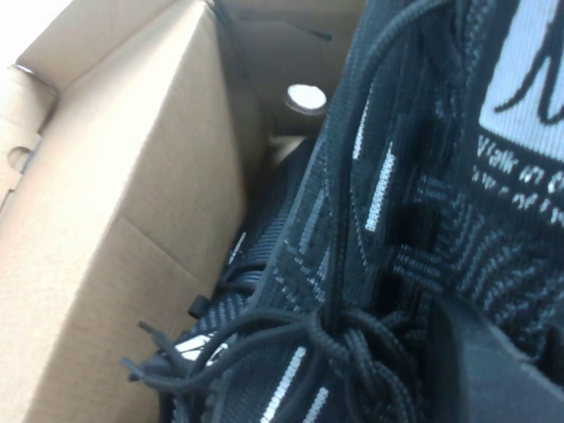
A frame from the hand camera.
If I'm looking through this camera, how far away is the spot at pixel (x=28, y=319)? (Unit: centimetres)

22.5 centimetres

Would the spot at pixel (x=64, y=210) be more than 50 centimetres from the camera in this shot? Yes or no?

No

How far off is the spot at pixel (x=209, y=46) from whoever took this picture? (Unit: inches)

10.8 inches

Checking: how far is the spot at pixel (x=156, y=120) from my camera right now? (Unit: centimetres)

24.2 centimetres

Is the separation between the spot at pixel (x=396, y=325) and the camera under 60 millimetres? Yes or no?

No

